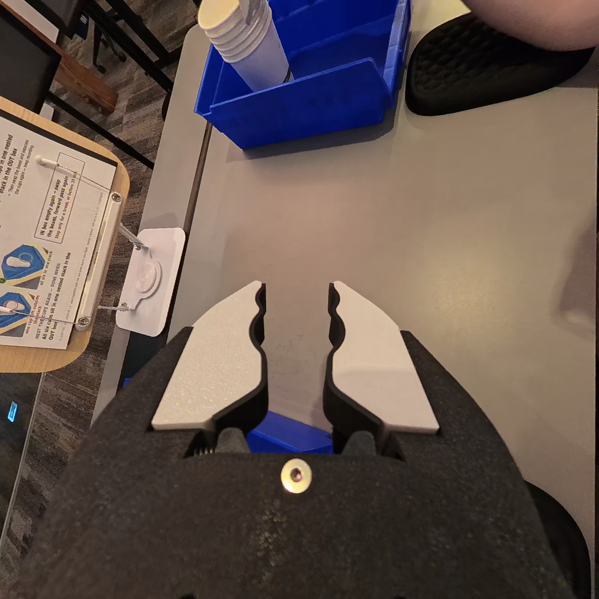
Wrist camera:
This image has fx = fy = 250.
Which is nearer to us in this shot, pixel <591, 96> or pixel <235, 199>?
pixel <591, 96>
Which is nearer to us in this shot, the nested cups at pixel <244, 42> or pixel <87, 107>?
nested cups at pixel <244, 42>
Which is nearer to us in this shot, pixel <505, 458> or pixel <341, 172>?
pixel <505, 458>
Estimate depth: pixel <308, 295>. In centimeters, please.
36.8
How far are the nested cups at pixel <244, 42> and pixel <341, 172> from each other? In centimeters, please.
21.1
